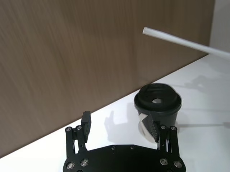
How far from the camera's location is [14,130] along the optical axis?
33.8cm

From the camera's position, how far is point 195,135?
28.3 centimetres

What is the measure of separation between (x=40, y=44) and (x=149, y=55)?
33.0 centimetres

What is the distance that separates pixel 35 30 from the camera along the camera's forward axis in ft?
0.958

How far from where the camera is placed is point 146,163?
104 millimetres

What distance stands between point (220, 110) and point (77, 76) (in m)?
0.361

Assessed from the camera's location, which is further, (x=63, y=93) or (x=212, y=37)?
(x=212, y=37)

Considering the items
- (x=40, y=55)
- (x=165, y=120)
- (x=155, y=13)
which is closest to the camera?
(x=165, y=120)

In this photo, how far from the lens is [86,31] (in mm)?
344

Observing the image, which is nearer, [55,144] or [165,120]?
[165,120]

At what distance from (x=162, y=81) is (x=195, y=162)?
0.984 ft

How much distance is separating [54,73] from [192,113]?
1.139ft

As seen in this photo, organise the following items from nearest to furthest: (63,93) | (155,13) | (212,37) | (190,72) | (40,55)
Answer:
1. (40,55)
2. (63,93)
3. (155,13)
4. (190,72)
5. (212,37)

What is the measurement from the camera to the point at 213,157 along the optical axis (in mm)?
240

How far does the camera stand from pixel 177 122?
12.55 inches

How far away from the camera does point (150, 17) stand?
42.4cm

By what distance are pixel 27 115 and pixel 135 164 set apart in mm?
329

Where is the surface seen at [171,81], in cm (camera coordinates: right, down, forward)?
(19.6, -2.0, 48.9)

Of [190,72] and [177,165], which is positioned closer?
[177,165]

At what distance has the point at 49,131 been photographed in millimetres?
385

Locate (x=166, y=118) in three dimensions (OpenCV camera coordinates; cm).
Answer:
(9.3, 5.6, 25.4)

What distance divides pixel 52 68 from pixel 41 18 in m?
0.109

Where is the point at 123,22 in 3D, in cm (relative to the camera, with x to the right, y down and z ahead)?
(2.3, -17.6, 38.6)
